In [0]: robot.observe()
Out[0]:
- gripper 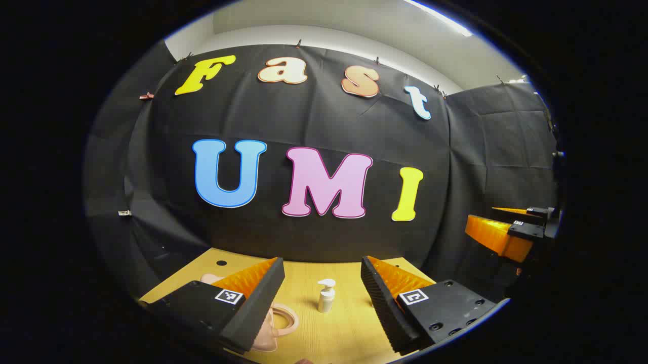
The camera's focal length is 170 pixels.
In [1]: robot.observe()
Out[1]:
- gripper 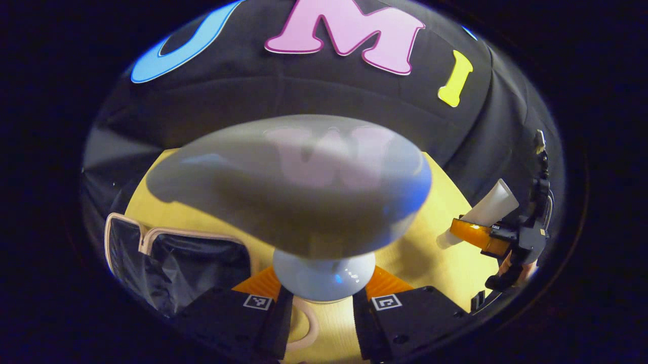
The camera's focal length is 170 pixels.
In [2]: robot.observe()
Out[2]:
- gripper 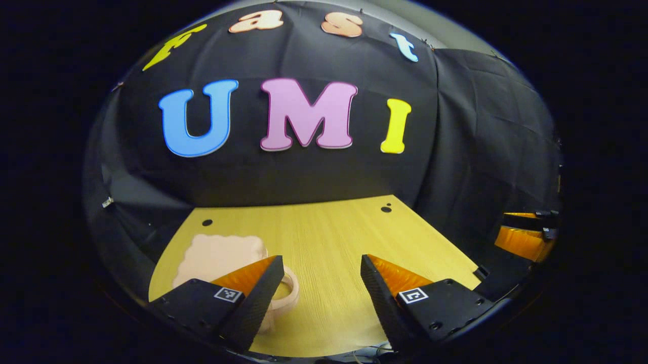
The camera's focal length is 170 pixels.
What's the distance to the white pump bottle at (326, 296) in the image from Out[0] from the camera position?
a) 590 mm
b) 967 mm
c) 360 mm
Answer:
c
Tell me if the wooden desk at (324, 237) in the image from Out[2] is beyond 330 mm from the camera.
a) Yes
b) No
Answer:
a
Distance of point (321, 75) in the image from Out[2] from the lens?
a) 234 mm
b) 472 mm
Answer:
b
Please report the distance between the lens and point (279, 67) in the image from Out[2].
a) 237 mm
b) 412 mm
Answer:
b
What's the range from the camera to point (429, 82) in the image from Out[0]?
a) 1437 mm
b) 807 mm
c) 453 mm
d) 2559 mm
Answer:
b
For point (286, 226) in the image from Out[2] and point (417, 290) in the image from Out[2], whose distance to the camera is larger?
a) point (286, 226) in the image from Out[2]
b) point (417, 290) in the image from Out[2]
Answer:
a
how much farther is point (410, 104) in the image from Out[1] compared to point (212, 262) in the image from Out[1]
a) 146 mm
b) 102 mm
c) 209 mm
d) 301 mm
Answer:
c
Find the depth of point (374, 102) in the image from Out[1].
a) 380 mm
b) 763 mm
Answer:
a
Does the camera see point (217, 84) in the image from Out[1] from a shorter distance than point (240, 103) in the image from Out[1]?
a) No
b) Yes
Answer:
b
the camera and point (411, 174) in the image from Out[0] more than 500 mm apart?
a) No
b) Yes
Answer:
b
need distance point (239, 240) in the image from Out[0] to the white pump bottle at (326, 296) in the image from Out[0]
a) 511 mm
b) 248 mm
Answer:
a
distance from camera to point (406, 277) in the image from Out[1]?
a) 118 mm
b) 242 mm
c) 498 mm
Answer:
b
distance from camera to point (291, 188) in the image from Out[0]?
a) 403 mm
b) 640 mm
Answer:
b
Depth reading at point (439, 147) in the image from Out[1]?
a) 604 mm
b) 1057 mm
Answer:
a
